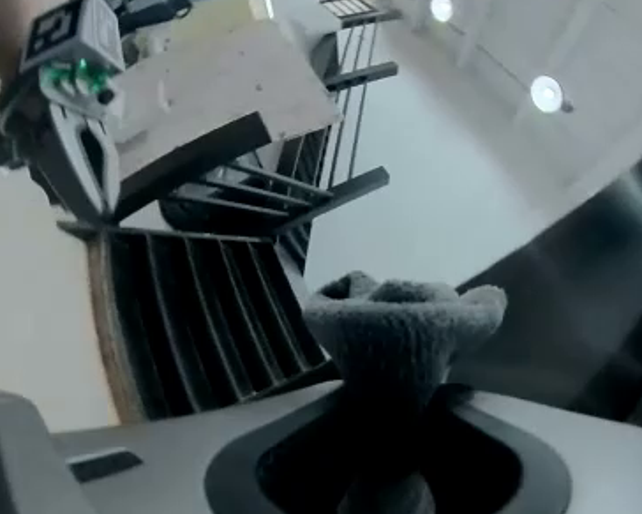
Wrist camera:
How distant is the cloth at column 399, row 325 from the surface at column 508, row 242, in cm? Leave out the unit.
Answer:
388.0
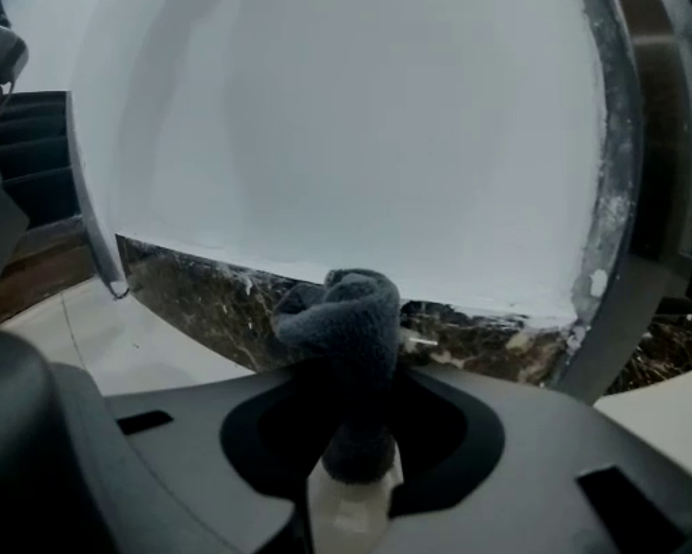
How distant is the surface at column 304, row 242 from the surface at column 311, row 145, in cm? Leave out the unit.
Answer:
6.3
